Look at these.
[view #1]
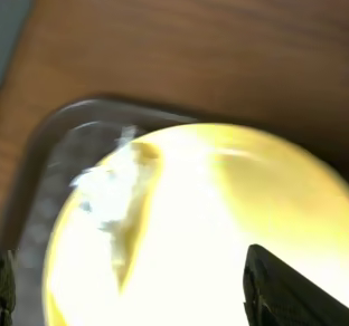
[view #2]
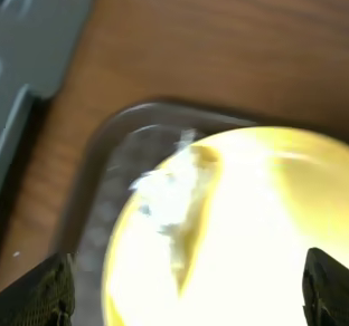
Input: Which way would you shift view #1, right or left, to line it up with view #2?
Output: Right
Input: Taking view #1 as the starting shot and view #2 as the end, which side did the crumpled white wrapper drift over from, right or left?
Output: Left
